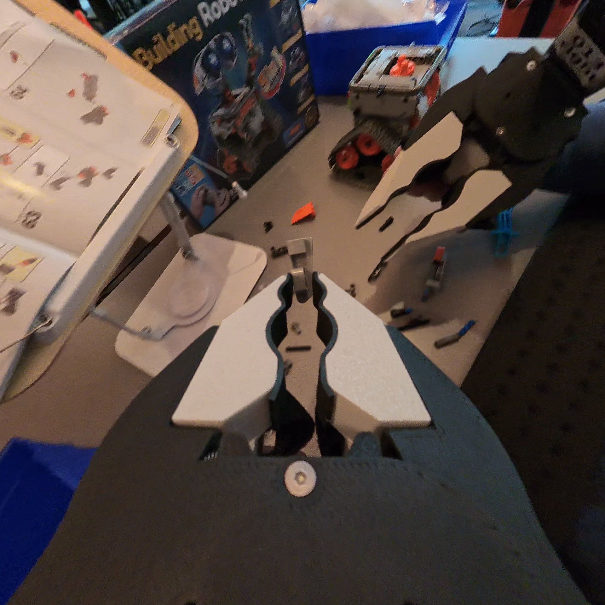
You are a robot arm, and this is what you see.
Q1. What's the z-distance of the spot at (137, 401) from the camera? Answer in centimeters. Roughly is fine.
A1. 7 cm.

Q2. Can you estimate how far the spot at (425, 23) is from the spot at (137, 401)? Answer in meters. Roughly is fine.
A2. 0.58 m.

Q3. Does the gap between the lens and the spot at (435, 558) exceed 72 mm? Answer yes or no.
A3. No.

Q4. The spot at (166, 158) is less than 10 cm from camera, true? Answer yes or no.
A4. No.

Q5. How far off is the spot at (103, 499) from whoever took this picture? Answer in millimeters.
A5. 50 mm.

